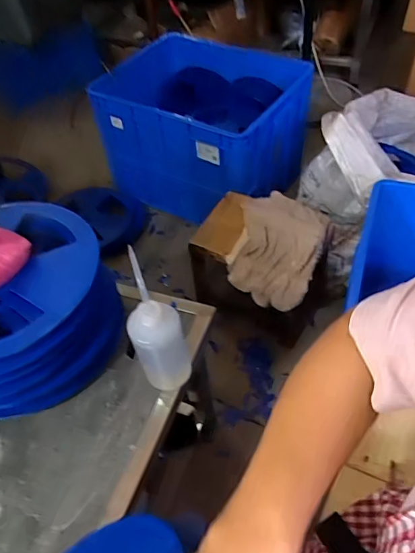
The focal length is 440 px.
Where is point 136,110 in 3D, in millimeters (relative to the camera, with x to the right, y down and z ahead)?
(-215, -503, 1428)

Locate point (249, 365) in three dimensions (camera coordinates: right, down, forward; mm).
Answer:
(119, 253, 1205)

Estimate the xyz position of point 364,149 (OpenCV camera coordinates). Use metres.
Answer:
(0.447, -0.353, 1.274)

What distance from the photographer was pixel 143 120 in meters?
1.442

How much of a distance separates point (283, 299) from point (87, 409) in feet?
1.763

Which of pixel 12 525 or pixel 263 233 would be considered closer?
pixel 12 525

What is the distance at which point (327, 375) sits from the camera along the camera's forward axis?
33.4 cm

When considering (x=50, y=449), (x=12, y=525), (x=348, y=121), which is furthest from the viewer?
(x=348, y=121)

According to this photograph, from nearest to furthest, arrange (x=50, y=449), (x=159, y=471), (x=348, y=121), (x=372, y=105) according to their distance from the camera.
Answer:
(x=50, y=449) < (x=159, y=471) < (x=348, y=121) < (x=372, y=105)

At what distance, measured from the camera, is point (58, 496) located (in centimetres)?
57.1

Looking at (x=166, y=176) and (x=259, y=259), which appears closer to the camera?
(x=259, y=259)

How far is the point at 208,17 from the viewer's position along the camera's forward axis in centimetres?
252.9

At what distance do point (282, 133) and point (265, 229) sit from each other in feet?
1.725

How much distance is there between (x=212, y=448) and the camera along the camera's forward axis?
104.2 centimetres

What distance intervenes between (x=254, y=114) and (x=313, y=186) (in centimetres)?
39.0

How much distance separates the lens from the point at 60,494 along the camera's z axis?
1.874 feet

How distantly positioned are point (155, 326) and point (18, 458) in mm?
278

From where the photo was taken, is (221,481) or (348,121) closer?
(221,481)

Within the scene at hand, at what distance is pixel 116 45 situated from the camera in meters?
2.514

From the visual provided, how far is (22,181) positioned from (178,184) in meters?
0.692

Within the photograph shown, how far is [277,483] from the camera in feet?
0.908

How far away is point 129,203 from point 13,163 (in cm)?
49.0

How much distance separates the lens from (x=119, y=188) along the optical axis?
1.710 metres
